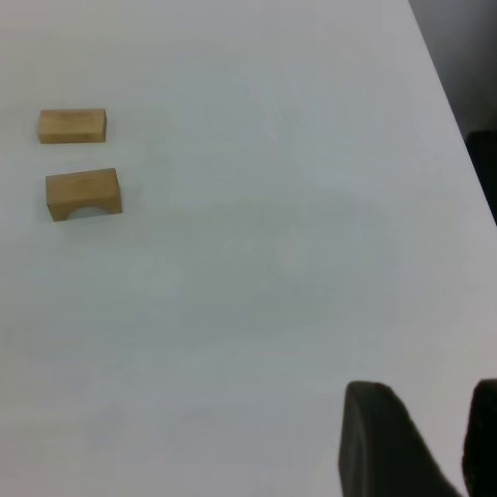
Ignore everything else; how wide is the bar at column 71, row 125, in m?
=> approx. 0.030 m
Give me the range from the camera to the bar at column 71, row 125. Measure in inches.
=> approx. 22.4 in
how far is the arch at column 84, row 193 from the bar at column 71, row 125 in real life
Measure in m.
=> approx. 0.081 m
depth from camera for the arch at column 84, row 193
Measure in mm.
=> approx. 526 mm
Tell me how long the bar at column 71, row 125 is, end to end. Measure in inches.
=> approx. 2.4 in
